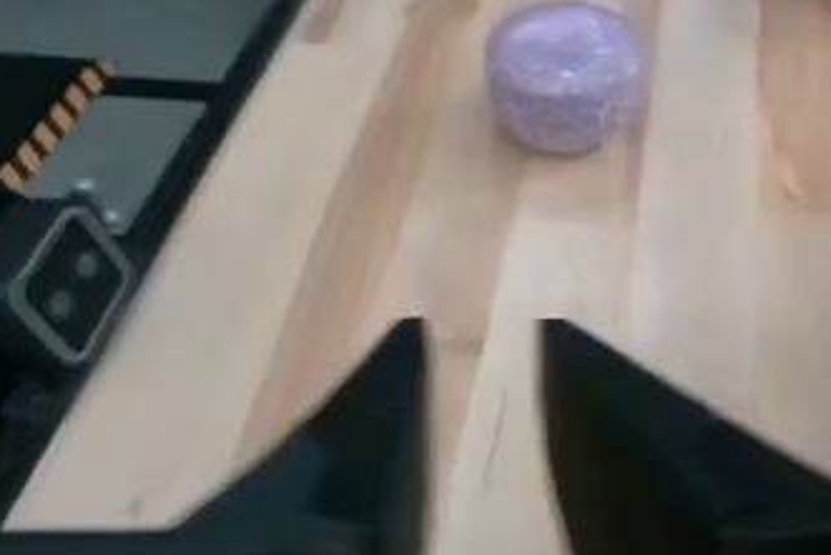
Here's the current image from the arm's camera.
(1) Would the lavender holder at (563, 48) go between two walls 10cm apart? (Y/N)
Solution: Y.
